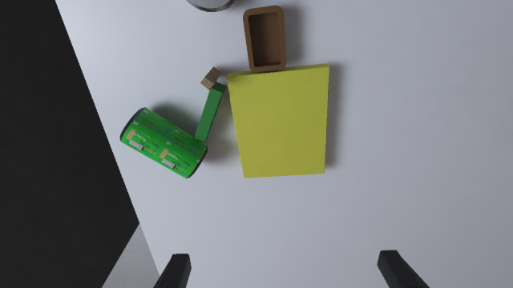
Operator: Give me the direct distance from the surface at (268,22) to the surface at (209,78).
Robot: 10.9 cm.
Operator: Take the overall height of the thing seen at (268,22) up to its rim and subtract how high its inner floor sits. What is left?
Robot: 1.9 cm.
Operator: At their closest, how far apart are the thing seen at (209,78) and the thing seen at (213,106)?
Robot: 0.5 cm.
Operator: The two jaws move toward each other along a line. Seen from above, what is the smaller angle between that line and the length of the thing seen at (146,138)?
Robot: 39°.
